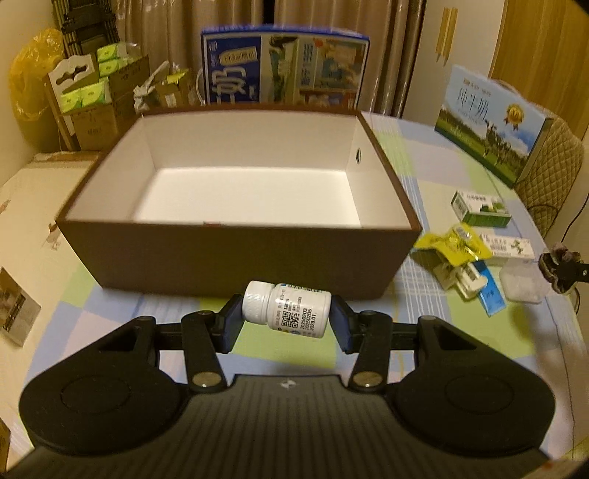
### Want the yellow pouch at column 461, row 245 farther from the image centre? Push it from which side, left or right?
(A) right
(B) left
(B)

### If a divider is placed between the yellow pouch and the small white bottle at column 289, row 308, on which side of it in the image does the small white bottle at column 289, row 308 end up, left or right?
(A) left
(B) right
(A)

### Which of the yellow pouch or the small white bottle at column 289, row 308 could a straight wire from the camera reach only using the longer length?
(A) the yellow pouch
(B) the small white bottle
(A)

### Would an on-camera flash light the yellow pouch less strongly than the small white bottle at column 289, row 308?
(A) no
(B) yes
(B)

